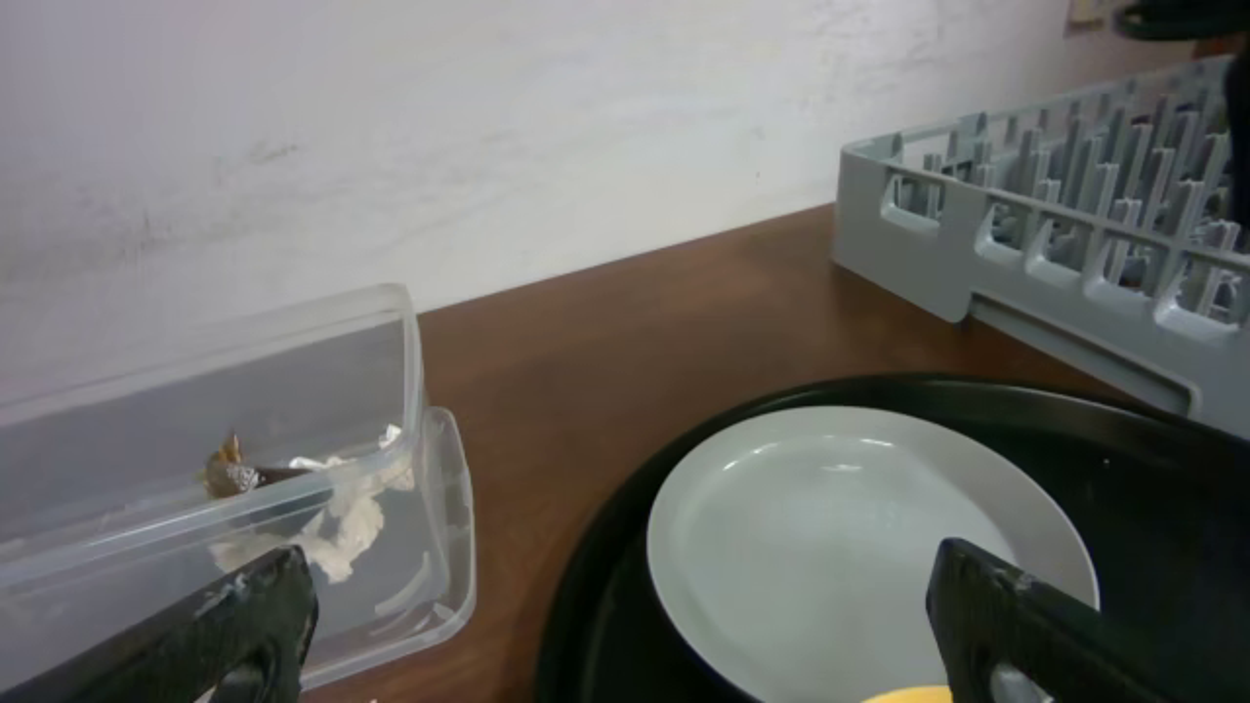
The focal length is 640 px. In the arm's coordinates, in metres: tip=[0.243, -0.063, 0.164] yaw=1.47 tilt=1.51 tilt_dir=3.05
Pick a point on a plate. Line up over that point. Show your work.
Plate: at (860, 528)
Where the gripper would land: below the picture
Offset right in the picture: about 0.096 m
Offset up in the picture: about 0.165 m
Picture right, in the arm's axes = (cos(yaw), sin(yaw)) = (cos(1.47), sin(1.47)) = (0.101, 0.995)
Picture up, in the arm's axes = (-sin(yaw), cos(yaw)) = (-0.995, 0.101)
Move = offset right * picture right + offset up * picture up = 0.096 * (0.101, 0.995) + 0.165 * (-0.995, 0.101) = (-0.154, 0.112) m
New position = tip + move = (0.243, -0.063) + (-0.154, 0.112) = (0.089, 0.049) m
Distance to move = sqrt((-0.154)^2 + 0.112^2) = 0.190 m
Lined up already (within 0.02 m)? 0.190 >= 0.02, so no
